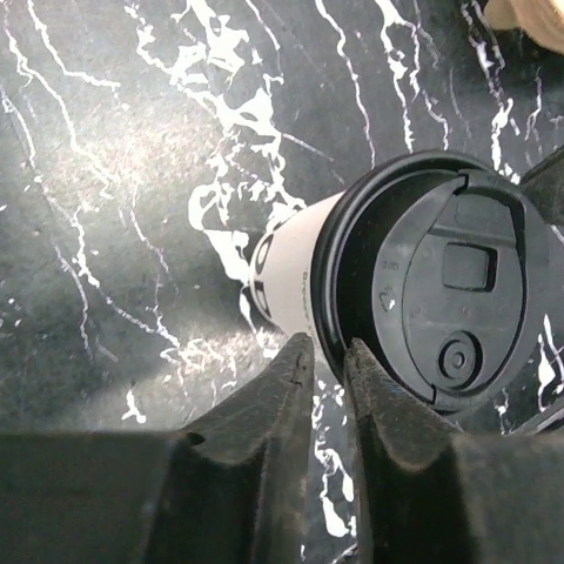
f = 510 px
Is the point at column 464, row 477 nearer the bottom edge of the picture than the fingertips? Yes.
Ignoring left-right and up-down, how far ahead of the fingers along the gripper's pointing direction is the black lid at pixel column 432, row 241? Close to 0.9 inches.
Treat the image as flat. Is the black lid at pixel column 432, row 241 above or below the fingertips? In the image, the black lid at pixel column 432, row 241 is above the fingertips.
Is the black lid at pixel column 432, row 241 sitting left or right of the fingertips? It's right for the black lid at pixel column 432, row 241.
